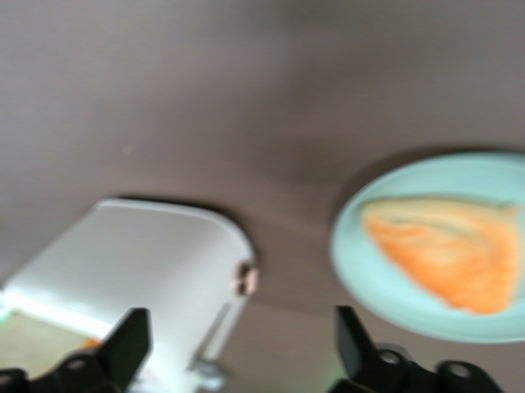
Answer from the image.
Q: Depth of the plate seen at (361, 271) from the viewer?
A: 31.9 centimetres
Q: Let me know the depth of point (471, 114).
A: 21.6 centimetres
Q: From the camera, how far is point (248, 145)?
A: 29.7 centimetres
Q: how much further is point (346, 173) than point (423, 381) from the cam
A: 18.5 centimetres
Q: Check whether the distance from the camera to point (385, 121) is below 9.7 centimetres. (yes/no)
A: no
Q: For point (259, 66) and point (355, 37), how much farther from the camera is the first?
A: 3.6 centimetres
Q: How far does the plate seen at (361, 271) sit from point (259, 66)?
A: 21.7 centimetres
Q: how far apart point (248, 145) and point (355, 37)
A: 12.8 centimetres
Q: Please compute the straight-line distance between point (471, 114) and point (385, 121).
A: 5.6 centimetres
